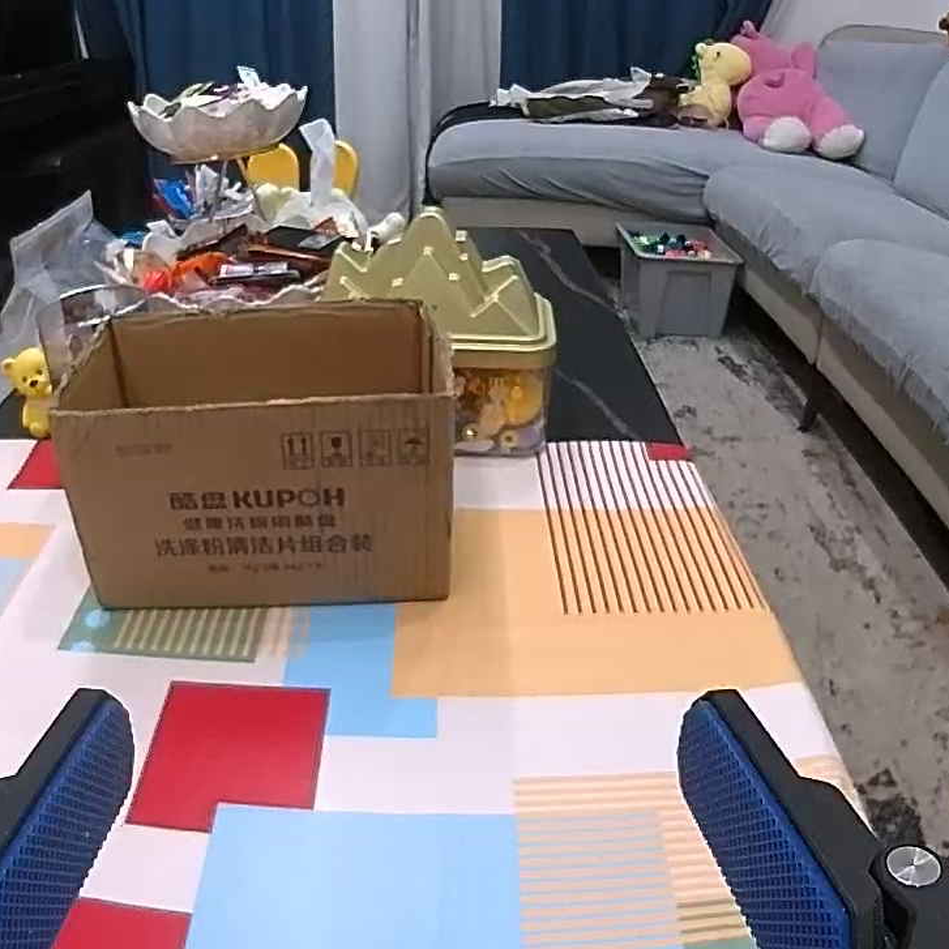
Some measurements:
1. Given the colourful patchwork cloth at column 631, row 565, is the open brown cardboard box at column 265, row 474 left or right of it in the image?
left
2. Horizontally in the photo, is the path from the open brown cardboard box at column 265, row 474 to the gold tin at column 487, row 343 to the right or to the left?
right
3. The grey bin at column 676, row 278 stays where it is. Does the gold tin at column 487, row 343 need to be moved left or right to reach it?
right
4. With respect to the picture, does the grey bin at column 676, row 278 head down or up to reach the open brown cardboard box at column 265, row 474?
down
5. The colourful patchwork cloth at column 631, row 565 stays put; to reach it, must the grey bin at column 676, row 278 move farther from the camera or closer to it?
closer
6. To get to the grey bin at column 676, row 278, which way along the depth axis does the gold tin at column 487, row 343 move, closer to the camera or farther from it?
farther
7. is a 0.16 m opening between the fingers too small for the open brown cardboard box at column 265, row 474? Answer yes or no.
yes
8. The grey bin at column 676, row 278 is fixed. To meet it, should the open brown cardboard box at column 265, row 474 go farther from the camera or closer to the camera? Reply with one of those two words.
farther
